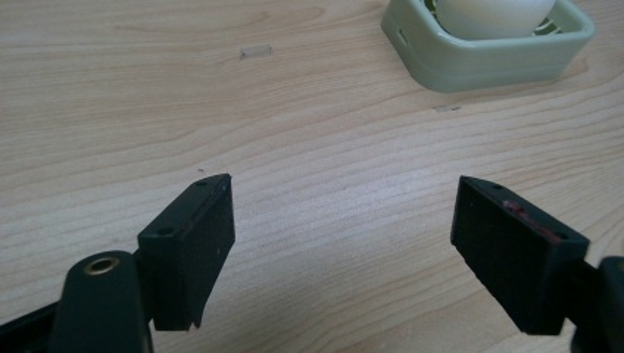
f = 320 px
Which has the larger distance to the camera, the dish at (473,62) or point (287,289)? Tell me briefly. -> That's the dish at (473,62).
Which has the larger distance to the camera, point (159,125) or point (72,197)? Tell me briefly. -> That's point (159,125).
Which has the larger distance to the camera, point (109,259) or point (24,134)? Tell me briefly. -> That's point (24,134).
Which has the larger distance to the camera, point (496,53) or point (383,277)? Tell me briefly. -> That's point (496,53).
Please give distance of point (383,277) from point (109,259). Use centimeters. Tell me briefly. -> Estimated: 10.8cm.
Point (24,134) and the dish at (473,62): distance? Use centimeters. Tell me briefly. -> Around 24.4cm, point to point.
